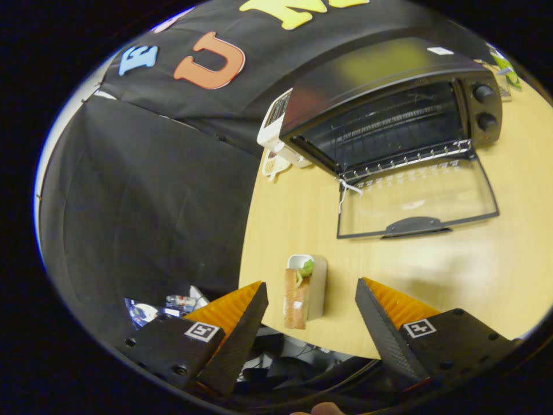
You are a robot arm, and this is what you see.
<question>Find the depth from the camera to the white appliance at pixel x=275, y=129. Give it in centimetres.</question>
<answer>38.8 cm</answer>
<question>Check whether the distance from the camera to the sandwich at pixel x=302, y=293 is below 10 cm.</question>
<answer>no</answer>
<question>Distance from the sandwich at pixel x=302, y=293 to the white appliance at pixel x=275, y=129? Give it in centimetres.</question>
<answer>38.3 cm</answer>
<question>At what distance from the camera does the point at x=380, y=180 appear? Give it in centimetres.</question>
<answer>31.5 cm</answer>
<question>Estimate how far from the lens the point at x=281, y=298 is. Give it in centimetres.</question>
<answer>41.4 cm</answer>
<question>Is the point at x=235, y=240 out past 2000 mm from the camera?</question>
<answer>no</answer>
